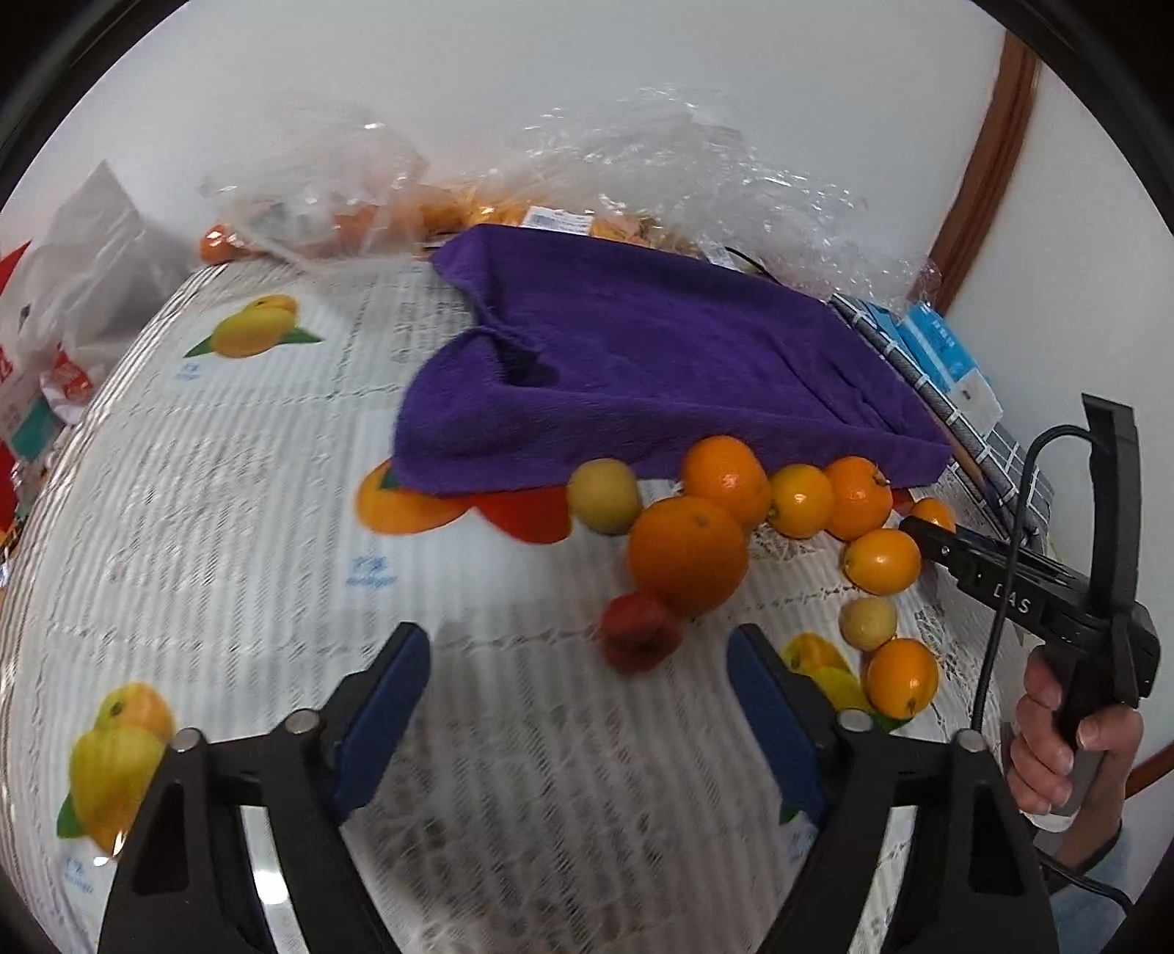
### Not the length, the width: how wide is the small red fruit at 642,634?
2.4 centimeters

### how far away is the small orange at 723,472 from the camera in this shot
16.2 centimeters

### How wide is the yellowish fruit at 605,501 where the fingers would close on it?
2.5 centimeters

